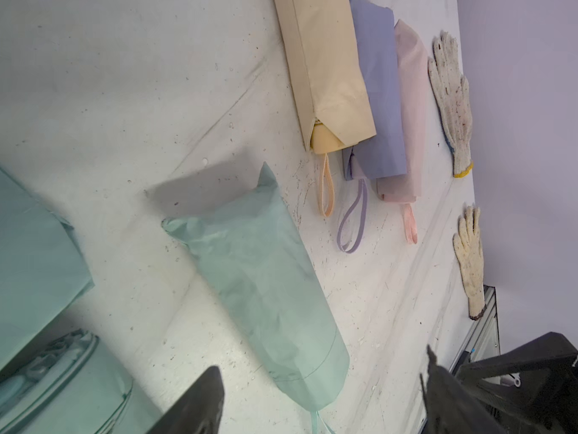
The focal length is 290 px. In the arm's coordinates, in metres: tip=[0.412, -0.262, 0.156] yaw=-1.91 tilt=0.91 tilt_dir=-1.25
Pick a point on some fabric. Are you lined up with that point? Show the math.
Fabric: pixel (7, 265)
Spot straight below the gripper: (184, 307)
Gap right in the picture ≈ -0.078 m
Gap up in the picture ≈ 0.034 m
Picture right, in the arm's axes = (cos(yaw), sin(yaw)) = (cos(-1.91), sin(-1.91)) = (-0.333, -0.943)
Picture up, in the arm's axes = (-sin(yaw), cos(yaw)) = (0.943, -0.333)
Move = gap right × picture right + gap up × picture up = -0.078 × (-0.333, -0.943) + 0.034 × (0.943, -0.333) = (0.058, 0.062) m
Target = tip + move = (0.412, -0.262) + (0.058, 0.062) = (0.470, -0.200) m
Distance to move = √(0.058² + 0.062²) = 0.085 m
Lined up (within 0.02 m)? 0.085 ≥ 0.02, so no
